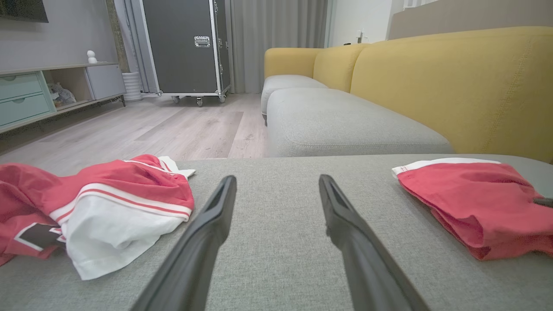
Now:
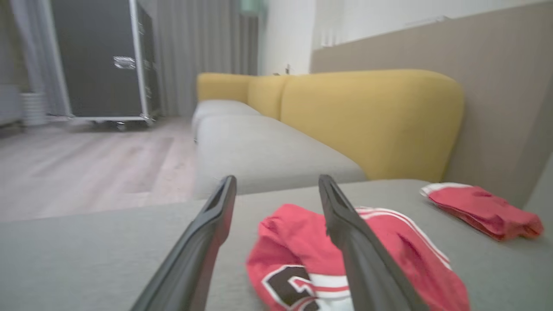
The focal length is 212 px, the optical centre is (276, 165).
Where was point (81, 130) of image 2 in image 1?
[167, 104]
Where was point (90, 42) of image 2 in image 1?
[174, 24]
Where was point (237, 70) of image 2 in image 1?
[303, 44]
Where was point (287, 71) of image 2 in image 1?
[359, 39]
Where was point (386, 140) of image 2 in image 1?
[485, 110]
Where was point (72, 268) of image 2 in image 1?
[201, 190]
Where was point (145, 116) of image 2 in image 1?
[218, 92]
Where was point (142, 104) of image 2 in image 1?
[217, 80]
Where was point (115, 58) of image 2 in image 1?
[195, 38]
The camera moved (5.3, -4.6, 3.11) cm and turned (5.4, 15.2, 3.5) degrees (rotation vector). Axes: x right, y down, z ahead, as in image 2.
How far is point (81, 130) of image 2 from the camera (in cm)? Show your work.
Match in image 1: (167, 104)
Lens distortion: too large to triangulate
Estimated depth ~ 219.4 cm
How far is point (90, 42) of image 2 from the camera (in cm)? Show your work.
Match in image 1: (174, 24)
Lens distortion: too large to triangulate
Estimated depth ~ 187.1 cm
